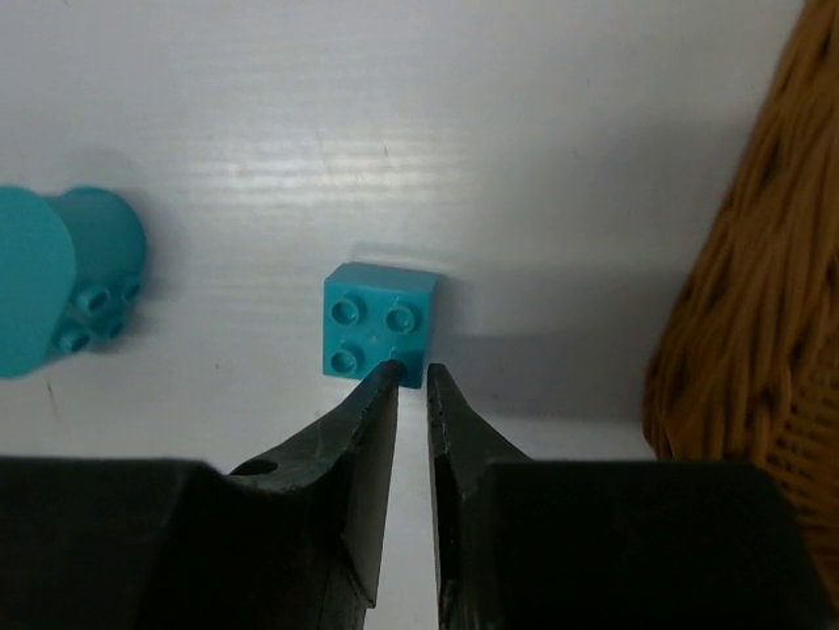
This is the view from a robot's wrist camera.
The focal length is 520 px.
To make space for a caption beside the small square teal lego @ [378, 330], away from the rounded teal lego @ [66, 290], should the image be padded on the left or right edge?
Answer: right
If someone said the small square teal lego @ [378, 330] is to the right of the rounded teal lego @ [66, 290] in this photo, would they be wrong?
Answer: no
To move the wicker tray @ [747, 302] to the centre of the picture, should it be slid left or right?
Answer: left
